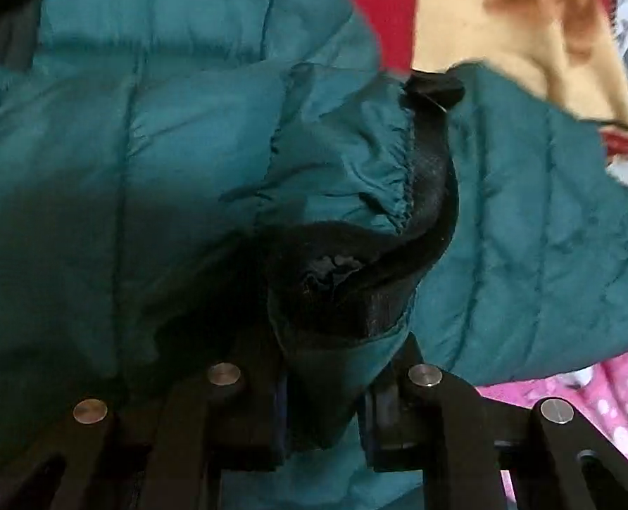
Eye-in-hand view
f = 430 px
What is the depth value of the spot at pixel 568,181? (Unit: cm) Tell me briefly.

About 21.0 cm from the camera.

How far is the spot at pixel 149,443 located from the spot at pixel 566,134? (Unit: cm) Tell me briefly.

24.9 cm or so.

Can you tell how far the spot at pixel 481,341 is from the camera? (Unit: cm) Tell me briefly.

The spot at pixel 481,341 sits about 19.0 cm away.

Could you work out the distance between the spot at pixel 39,65 and the spot at pixel 579,432? (Unit: cm) Tell me briefly.

I get 19.5 cm.

Estimate depth: the spot at pixel 579,432. (Unit: cm) Tell me briefly.

It's about 6.3 cm away.

Give me the direct distance from the spot at pixel 481,341 to the spot at pixel 568,181. (Unit: cm) Tell me briefly.

Approximately 10.4 cm.

How far from the camera would you say the spot at pixel 149,443 is? (Unit: cm) Tell me briefly.

Estimated at 6.9 cm.

Could you estimate how far the spot at pixel 222,21 is from the camera? (Unit: cm) Tell me briefly.

The depth is 16.3 cm.

